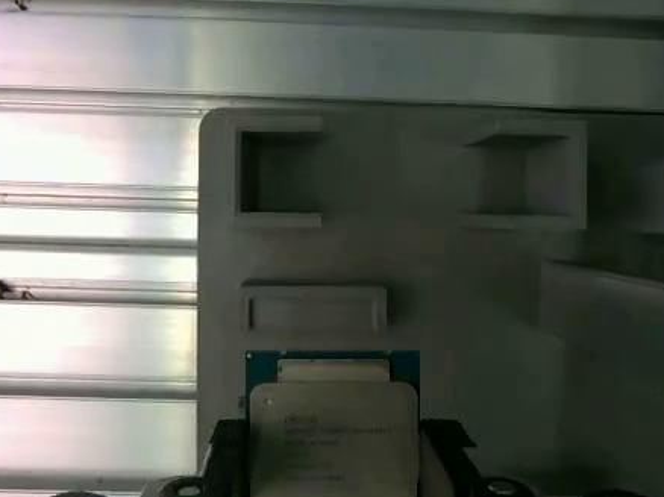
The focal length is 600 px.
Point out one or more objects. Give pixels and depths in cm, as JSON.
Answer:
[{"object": "light grey plastic fixture block", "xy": [420, 265], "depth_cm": 25.1}]

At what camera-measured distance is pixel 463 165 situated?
24.8 centimetres

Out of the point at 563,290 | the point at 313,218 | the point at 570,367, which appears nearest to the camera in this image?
the point at 313,218

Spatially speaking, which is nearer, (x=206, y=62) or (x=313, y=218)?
(x=313, y=218)

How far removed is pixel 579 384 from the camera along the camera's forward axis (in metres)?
0.260

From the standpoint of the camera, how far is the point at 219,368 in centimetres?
24.5

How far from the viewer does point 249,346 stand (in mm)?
245

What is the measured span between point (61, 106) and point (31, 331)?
94 millimetres

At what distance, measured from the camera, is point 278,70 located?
24.5 centimetres

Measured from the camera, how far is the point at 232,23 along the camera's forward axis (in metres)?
0.242

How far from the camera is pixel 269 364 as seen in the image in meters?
0.156

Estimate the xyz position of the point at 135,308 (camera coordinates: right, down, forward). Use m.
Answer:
(-0.082, 0.025, 0.247)

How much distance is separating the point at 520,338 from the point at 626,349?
0.060 meters

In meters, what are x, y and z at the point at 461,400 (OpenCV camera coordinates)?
(0.053, 0.063, 0.256)

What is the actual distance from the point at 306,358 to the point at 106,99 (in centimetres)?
14.9

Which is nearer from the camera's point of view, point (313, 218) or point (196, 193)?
point (313, 218)

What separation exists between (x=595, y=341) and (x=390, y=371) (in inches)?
3.73

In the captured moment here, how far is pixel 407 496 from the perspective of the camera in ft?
0.513
